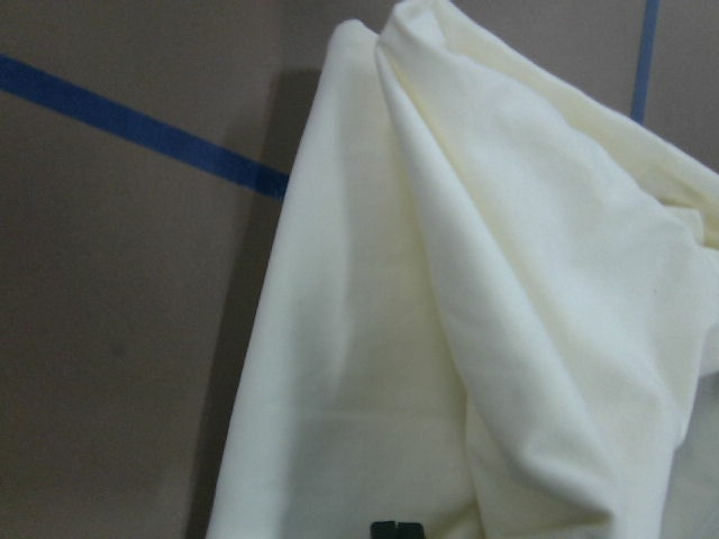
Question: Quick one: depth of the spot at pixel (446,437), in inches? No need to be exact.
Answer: 7

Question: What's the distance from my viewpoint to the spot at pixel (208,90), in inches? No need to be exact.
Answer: 7

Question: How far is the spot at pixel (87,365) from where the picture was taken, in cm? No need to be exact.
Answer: 15

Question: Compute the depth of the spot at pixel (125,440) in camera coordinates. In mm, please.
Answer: 152

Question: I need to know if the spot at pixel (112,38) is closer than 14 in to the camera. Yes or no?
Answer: yes

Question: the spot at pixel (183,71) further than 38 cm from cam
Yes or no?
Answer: no

